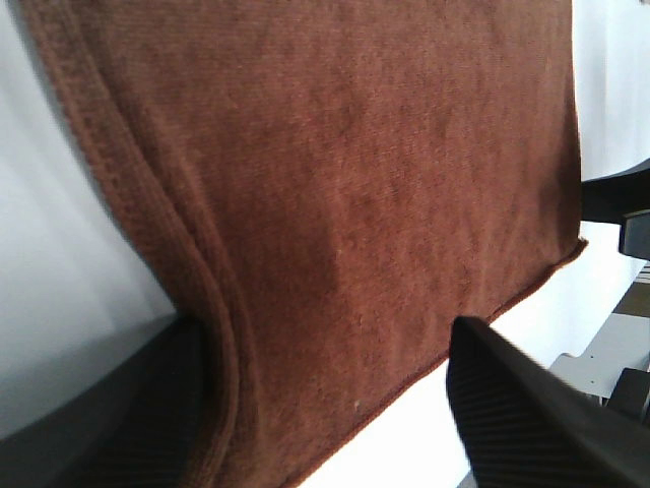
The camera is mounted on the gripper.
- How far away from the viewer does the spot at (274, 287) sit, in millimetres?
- 132 mm
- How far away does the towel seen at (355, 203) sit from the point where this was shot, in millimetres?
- 155 mm
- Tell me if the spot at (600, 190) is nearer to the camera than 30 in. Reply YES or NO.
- YES
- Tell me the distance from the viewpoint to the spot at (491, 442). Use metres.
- 0.10 m
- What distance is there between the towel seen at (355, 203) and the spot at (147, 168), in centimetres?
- 7 cm
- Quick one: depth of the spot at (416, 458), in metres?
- 0.20 m
